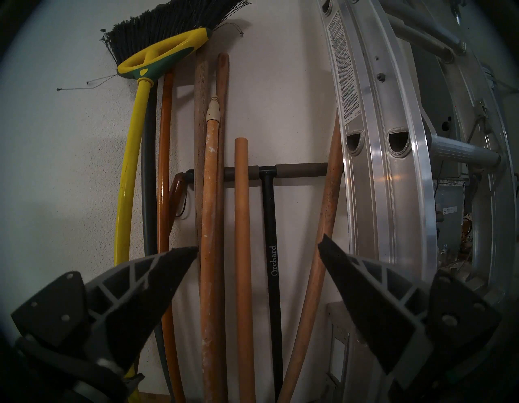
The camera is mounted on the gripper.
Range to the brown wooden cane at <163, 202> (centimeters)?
38.5 cm
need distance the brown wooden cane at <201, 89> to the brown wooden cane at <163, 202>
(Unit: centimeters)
25.6 cm
